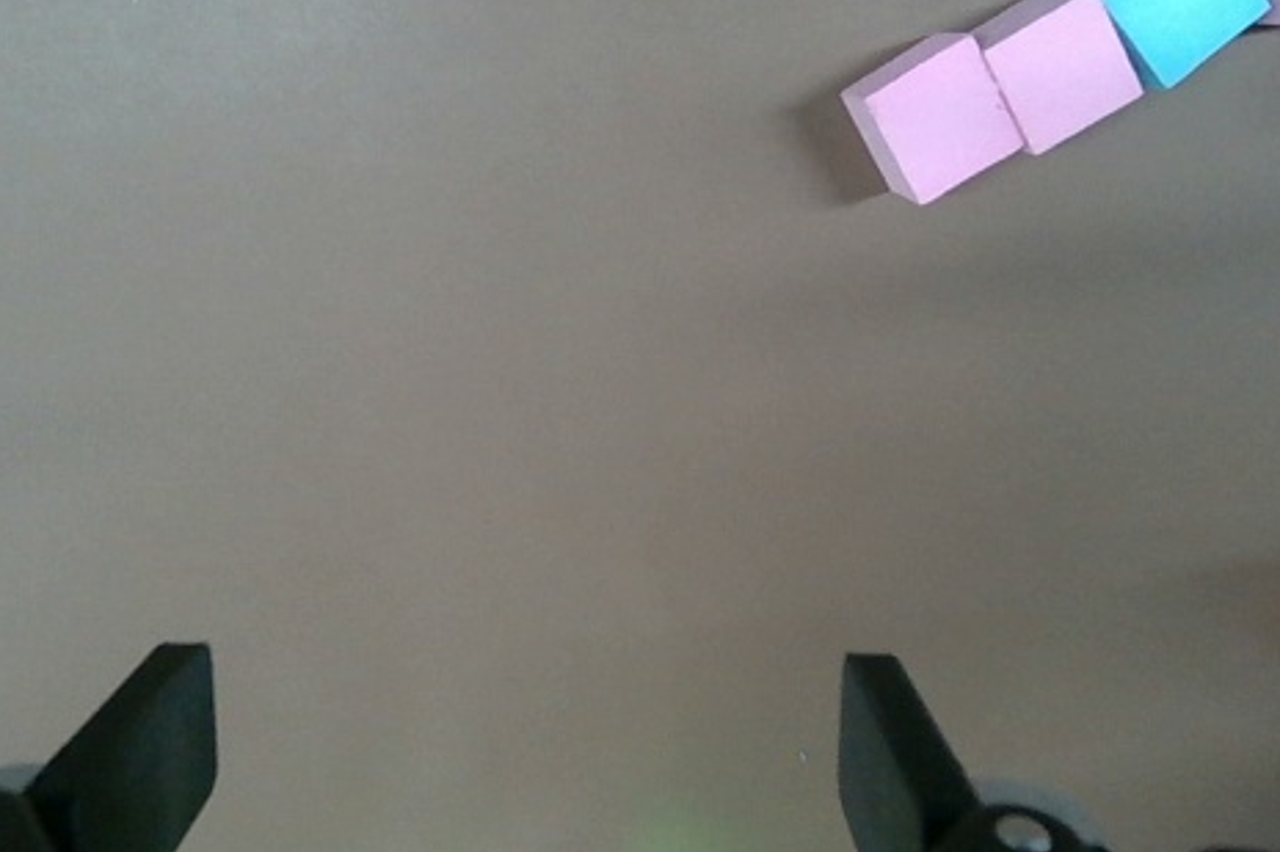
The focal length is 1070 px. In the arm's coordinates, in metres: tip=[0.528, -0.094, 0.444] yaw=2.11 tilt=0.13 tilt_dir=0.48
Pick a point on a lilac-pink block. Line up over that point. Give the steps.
Lilac-pink block: at (933, 119)
Where the gripper would land: (583, 242)
Error right in the picture ~ 0.177 m
Error up in the picture ~ 0.068 m
Picture right, in the arm's axes = (cos(yaw), sin(yaw)) = (cos(2.11), sin(2.11)) = (-0.513, 0.858)
Picture up, in the arm's axes = (-sin(yaw), cos(yaw)) = (-0.858, -0.513)
Move = error right * picture right + error up * picture up = 0.177 * (-0.513, 0.858) + 0.068 * (-0.858, -0.513) = (-0.149, 0.117) m
Goal = tip + move = (0.528, -0.094) + (-0.149, 0.117) = (0.379, 0.023) m
Distance to move = sqrt((-0.149)**2 + 0.117**2) = 0.189 m
Lined up already (within 0.02 m)? 0.189 >= 0.02, so no
